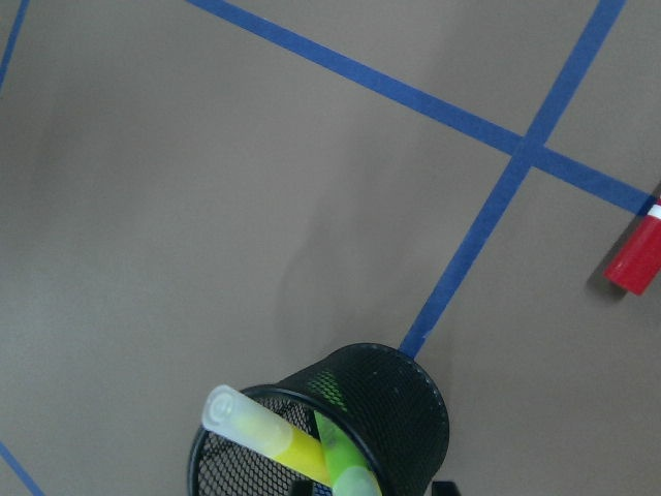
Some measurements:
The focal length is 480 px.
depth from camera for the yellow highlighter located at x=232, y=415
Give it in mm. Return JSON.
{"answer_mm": 161}
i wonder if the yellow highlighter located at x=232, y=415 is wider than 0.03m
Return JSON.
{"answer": false}
